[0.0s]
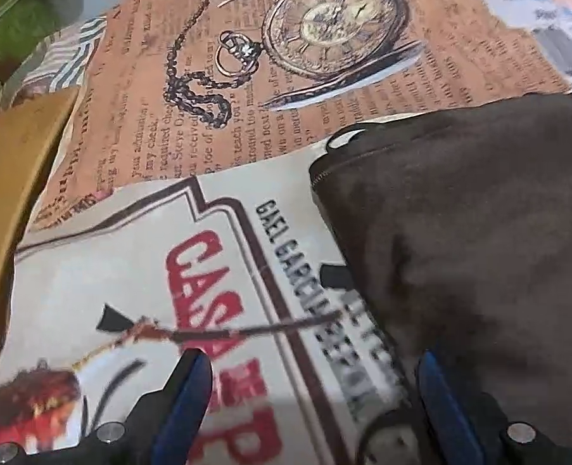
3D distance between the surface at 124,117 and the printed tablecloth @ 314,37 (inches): 8.0
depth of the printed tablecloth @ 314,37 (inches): 13.9
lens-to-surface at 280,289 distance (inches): 8.8
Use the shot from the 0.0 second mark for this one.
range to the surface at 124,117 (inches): 14.0
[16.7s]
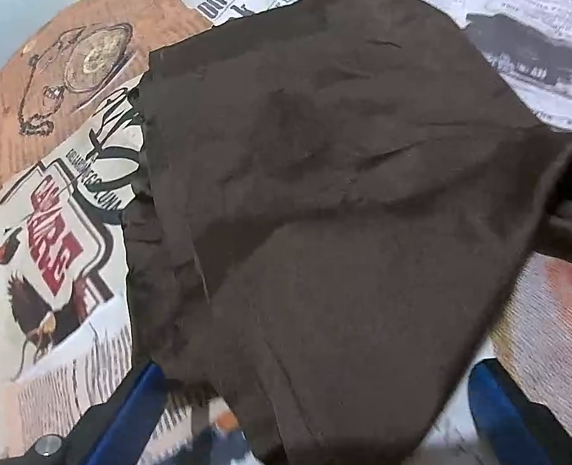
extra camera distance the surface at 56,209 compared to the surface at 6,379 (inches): 3.4
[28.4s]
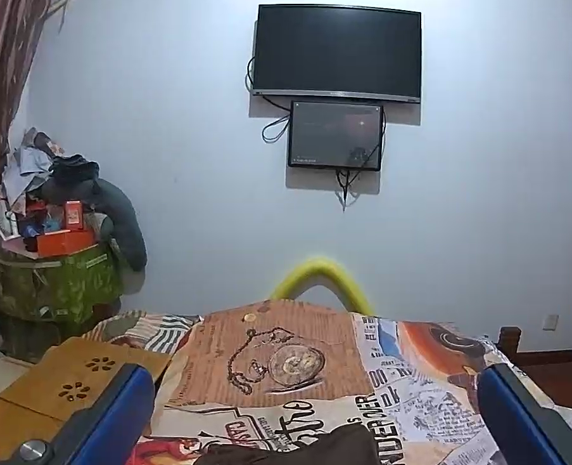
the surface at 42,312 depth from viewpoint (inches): 57.6
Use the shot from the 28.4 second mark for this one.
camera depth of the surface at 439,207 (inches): 67.0
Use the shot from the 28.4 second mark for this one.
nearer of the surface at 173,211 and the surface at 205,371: surface at 205,371
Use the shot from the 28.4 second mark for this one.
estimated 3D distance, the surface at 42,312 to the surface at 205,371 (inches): 43.9
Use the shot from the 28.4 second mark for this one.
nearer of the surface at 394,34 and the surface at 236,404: surface at 236,404
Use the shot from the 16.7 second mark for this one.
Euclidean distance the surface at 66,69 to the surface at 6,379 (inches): 22.2
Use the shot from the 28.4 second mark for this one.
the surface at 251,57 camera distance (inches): 66.2
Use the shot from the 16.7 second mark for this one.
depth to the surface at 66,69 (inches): 22.8
